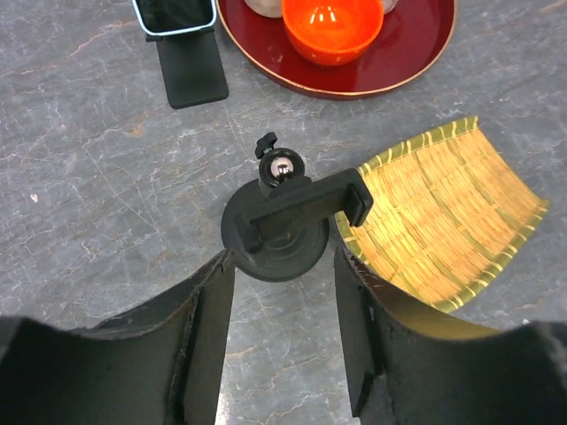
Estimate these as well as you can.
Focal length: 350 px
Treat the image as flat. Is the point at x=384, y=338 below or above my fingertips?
below
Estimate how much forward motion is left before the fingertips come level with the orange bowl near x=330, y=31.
13.3 in
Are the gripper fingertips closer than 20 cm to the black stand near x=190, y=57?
no
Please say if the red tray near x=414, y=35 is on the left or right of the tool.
right
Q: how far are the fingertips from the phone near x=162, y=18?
12.1 in
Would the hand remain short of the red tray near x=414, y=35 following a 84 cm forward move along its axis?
no
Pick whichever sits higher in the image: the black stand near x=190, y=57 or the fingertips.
the black stand near x=190, y=57
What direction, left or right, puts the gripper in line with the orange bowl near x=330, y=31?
right
